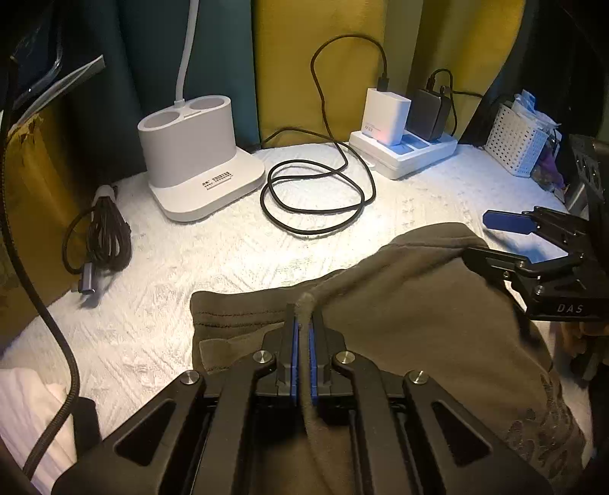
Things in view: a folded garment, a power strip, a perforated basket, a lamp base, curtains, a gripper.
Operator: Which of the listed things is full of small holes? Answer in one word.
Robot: Basket
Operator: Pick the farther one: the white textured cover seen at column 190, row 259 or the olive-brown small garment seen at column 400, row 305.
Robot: The white textured cover
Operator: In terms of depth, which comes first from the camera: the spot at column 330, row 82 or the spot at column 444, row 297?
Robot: The spot at column 444, row 297
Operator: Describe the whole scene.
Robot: A black gripper with blue-lined jaws is pinching a fold of an olive-brown piece of clothing on a white textured surface, and another gripper reaches in from the right. Behind the clothing are a white lamp-like base, a looped black cable, a white power strip with chargers plugged in, and a white basket. Yellow and dark teal curtains hang at the back.
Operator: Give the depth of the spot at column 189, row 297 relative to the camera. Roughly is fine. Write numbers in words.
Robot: Thirteen centimetres
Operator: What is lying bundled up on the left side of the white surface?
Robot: A coiled dark cable
